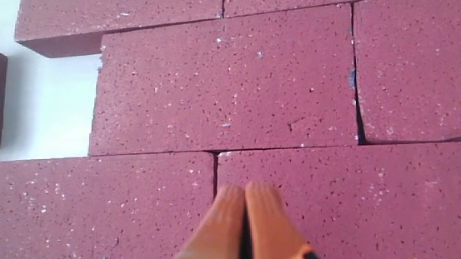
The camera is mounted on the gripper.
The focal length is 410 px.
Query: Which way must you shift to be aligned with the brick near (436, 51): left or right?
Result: right
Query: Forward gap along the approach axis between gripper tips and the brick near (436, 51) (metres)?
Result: 0.197m
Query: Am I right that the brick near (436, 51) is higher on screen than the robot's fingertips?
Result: yes
